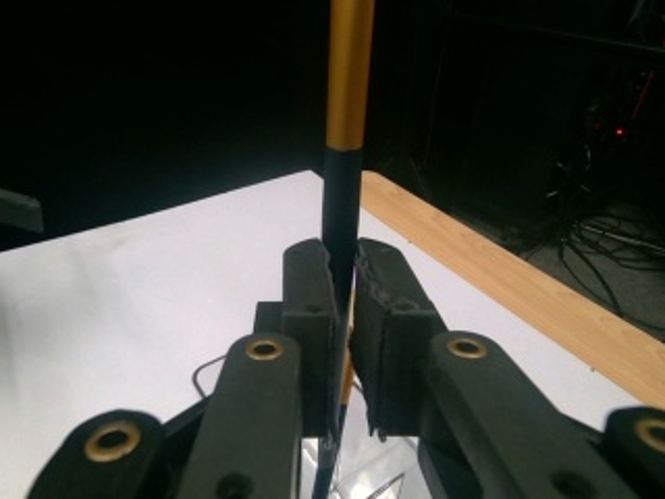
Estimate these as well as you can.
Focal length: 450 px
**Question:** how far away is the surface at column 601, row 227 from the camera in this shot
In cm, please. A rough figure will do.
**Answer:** 179 cm

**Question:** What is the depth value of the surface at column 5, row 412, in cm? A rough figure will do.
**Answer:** 29 cm

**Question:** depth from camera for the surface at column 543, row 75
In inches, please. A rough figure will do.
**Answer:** 55 in

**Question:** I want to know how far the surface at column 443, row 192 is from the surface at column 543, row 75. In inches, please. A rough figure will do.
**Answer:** 19 in

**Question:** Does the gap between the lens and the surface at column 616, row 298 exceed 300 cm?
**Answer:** no

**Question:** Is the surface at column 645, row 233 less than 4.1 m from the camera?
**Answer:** yes

